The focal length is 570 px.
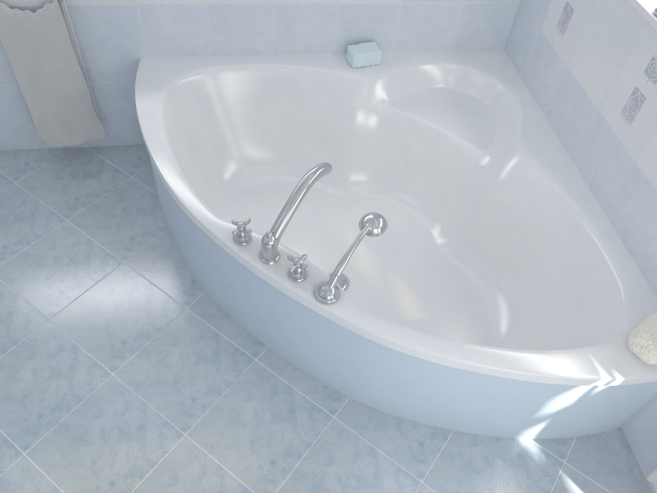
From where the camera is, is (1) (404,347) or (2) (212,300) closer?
(1) (404,347)

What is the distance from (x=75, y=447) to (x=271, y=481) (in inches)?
23.7

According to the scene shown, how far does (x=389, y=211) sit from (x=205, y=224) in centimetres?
93

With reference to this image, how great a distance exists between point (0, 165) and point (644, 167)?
2.48 meters

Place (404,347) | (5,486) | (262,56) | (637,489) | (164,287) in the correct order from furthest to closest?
(262,56) > (164,287) > (637,489) > (5,486) > (404,347)

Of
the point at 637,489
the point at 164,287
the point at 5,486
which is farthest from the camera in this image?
the point at 164,287

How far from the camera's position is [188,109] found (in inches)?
88.9

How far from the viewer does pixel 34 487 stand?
1.65 metres

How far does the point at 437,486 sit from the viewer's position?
5.68 feet

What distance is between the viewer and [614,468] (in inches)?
71.1

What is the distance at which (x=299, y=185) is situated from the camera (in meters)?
1.62

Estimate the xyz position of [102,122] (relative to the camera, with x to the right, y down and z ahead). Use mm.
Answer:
(-984, -539, 2481)

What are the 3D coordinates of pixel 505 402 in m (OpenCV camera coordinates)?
(0.51, 0.45, 1.65)

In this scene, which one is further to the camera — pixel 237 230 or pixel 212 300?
pixel 212 300

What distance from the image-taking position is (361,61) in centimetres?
231

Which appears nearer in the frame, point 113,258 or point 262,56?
point 113,258

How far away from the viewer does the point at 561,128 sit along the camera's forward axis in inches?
83.2

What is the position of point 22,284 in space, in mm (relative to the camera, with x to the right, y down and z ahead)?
(-1118, 137, 2082)

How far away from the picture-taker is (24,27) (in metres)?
2.04

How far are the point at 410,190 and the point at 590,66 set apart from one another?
2.69 feet

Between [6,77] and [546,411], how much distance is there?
2312 millimetres

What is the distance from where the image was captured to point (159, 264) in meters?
2.18

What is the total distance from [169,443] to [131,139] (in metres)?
1.42
